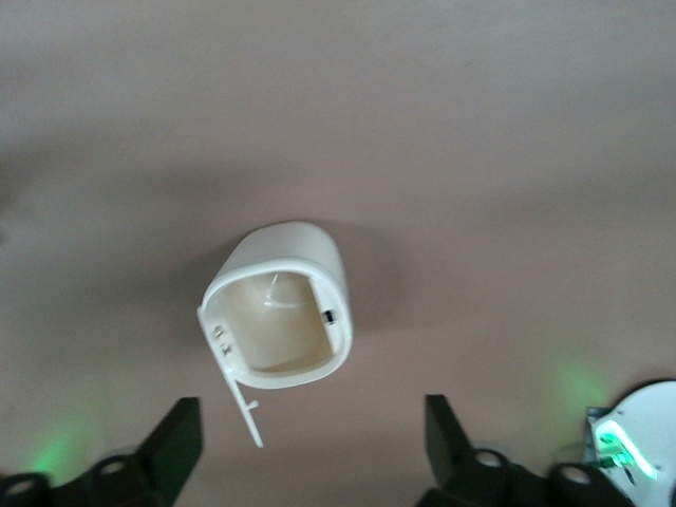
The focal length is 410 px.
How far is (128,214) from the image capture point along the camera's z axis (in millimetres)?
460

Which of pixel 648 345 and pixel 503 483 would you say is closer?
pixel 503 483

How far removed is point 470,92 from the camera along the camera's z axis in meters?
0.413

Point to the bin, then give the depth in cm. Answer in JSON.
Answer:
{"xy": [283, 306], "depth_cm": 46.8}

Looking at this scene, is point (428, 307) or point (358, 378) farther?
point (358, 378)

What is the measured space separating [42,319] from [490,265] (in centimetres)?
56.8

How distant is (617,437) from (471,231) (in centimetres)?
38.2

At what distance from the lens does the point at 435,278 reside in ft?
1.643

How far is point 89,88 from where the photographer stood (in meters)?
0.405

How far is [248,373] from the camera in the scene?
0.388 metres

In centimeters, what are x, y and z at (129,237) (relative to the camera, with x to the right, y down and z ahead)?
(-24.9, -2.0, 47.1)

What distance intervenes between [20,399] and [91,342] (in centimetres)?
15.7

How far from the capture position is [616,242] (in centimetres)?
48.5

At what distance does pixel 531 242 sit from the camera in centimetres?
48.3

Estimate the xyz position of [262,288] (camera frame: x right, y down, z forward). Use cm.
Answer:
(-9.0, 3.9, 45.7)

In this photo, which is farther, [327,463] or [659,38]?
[327,463]

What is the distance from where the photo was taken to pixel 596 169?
17.64 inches

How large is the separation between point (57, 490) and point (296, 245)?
0.293 metres

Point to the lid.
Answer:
(246, 413)
